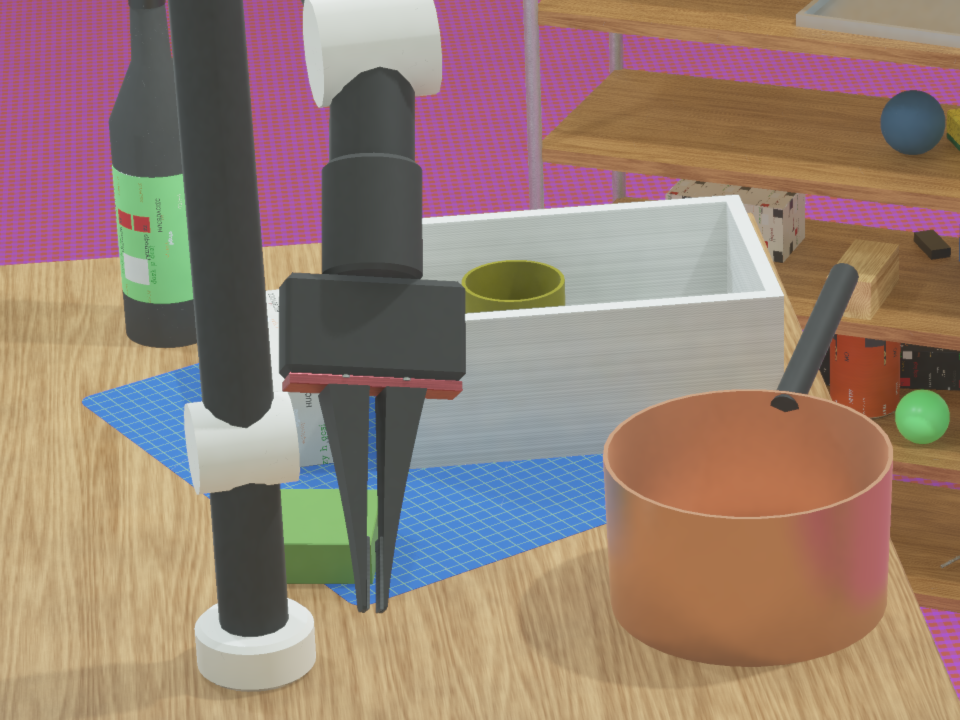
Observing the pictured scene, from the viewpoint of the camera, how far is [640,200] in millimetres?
4135

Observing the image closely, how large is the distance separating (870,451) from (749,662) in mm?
187

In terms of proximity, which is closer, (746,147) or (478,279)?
(478,279)

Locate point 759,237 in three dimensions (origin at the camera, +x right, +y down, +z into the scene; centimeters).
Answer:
(24.0, -10.5, 319.5)

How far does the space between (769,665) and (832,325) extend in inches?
12.18

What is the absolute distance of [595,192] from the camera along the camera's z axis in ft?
16.37

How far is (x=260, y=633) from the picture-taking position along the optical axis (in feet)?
8.27

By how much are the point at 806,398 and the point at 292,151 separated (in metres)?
2.58

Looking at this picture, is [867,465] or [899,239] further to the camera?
[899,239]

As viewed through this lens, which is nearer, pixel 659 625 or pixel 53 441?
pixel 659 625

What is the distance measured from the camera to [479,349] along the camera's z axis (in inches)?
109.53

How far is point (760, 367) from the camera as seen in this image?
2.81 meters

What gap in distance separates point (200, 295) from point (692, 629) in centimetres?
40.9

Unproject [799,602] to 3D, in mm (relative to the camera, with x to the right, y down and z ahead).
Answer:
(216, 164, 2513)

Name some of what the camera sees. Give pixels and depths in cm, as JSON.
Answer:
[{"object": "bottle", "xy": [151, 189], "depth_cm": 297.3}]

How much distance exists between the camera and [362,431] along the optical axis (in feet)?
6.65

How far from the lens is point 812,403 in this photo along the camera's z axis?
8.677ft

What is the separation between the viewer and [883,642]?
255.5cm
